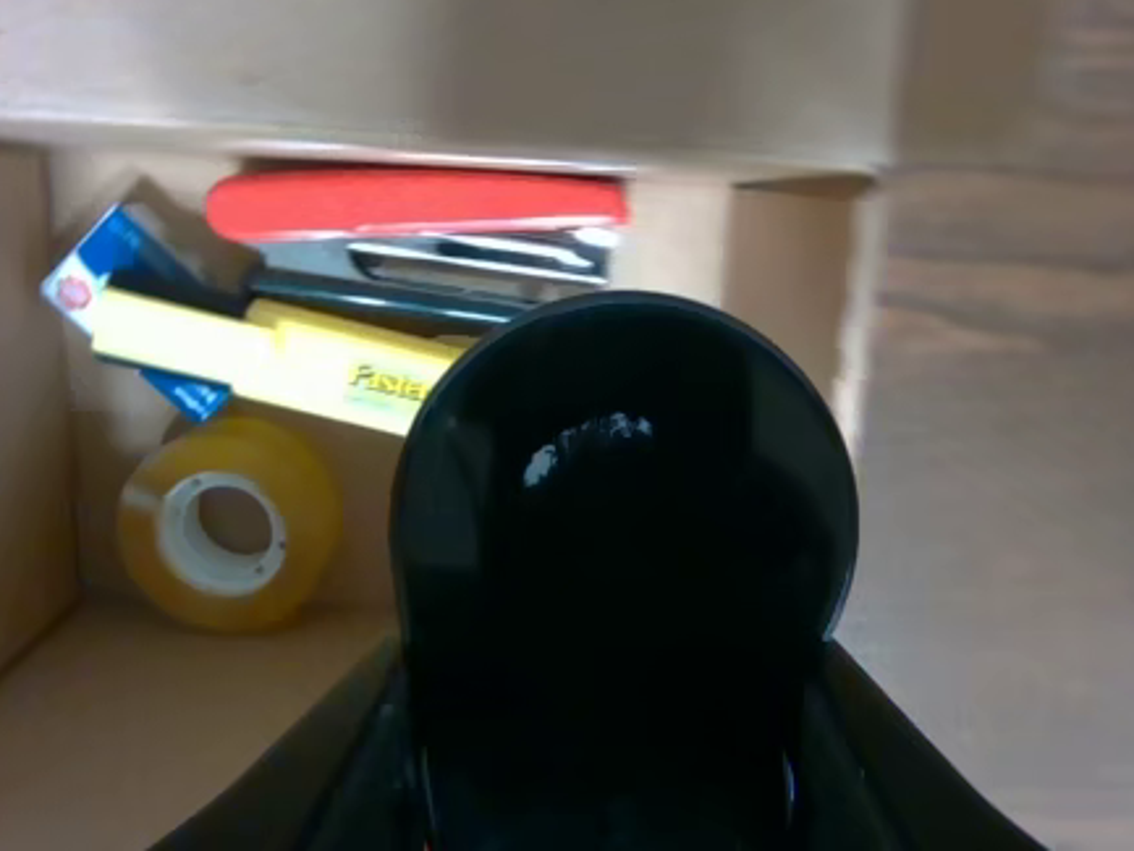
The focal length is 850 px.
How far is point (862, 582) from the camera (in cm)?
26.1
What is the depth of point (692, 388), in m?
0.079
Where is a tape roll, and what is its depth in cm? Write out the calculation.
Position in the image: (223, 590)
Edge pixels: (119, 525), (339, 525)
Span in pixels = 339 − 119 = 220 px
True span ≈ 5.7 cm
Distance from the camera = focal length × true span ÷ span in pixels = 850 × 5.7 ÷ 220 = 22.0 cm
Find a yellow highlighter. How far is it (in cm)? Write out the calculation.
Position in the image: (307, 362)
Edge pixels: (259, 401), (282, 304)
Span in pixels = √((282 − 259)² + (401 − 304)²) = 100 px
True span ≈ 2.4 cm
Distance from the camera = focal length × true span ÷ span in pixels = 850 × 2.4 ÷ 100 = 20.4 cm
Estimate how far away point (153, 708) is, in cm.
20.2
